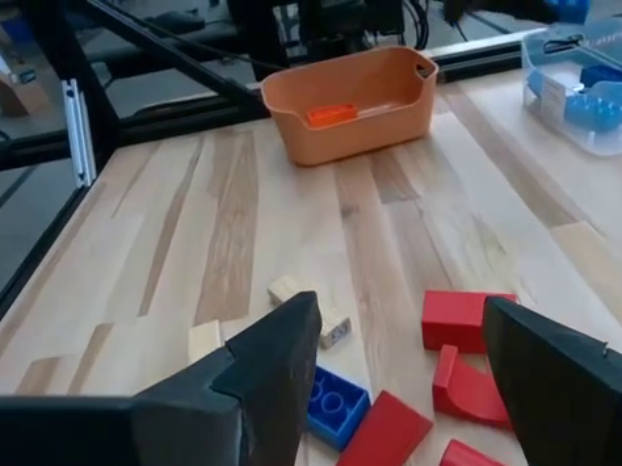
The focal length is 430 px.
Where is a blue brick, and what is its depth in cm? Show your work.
Pixel: (335, 403)
Edge pixels: (317, 437), (346, 380)
Size in the image = √((346 - 317)² + (437 - 380)²) = 64 px
Real size ≈ 3.6 cm
Depth = focal length × real size / size in the image = 430 × 3.6 / 64 = 24.2 cm
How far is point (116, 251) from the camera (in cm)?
44.2
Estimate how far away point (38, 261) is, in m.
0.445
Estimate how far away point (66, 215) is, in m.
0.508
